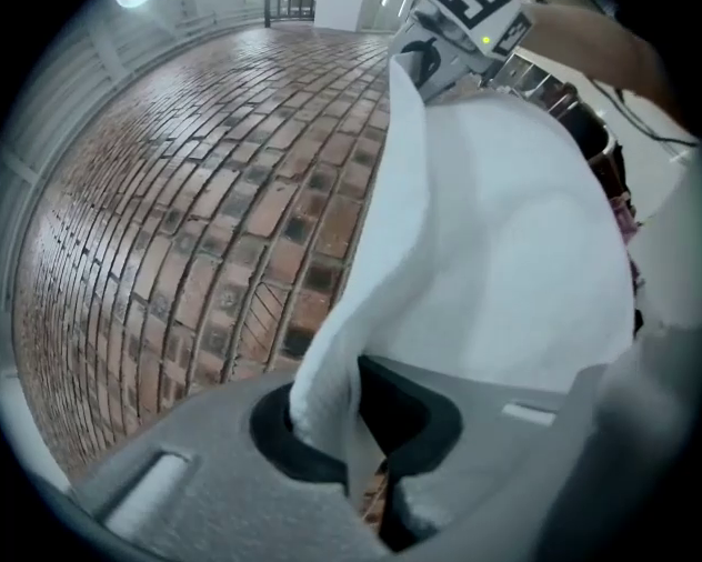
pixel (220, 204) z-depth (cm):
23.1
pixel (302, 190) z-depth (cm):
26.4
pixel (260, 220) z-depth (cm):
24.1
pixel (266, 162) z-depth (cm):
26.0
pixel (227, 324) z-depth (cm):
20.6
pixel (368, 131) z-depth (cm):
32.4
